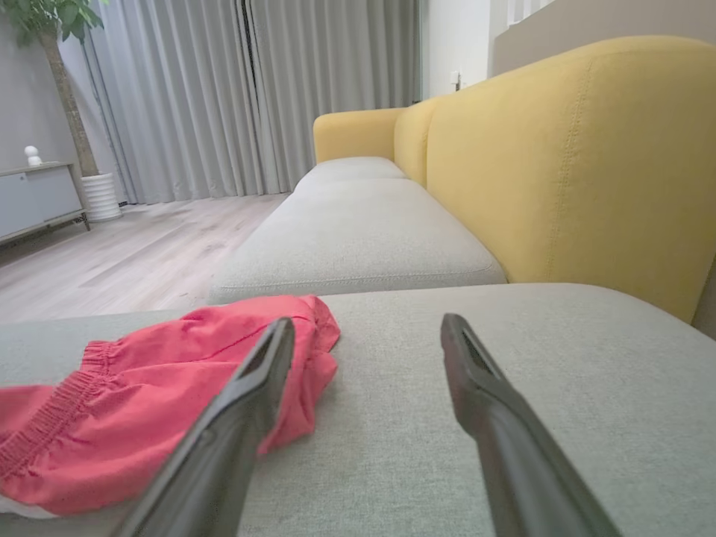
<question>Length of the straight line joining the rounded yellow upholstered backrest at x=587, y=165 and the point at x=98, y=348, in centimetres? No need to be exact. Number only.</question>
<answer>62</answer>
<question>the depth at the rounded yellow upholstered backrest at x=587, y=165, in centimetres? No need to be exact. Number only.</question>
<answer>54</answer>
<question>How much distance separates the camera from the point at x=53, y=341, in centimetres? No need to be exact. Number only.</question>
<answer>40</answer>
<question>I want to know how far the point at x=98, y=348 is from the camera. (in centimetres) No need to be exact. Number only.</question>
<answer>26</answer>
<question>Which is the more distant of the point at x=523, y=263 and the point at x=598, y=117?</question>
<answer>point at x=523, y=263</answer>
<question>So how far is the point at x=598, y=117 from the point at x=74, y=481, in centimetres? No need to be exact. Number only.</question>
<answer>68</answer>
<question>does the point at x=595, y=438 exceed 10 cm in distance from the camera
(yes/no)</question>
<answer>yes</answer>
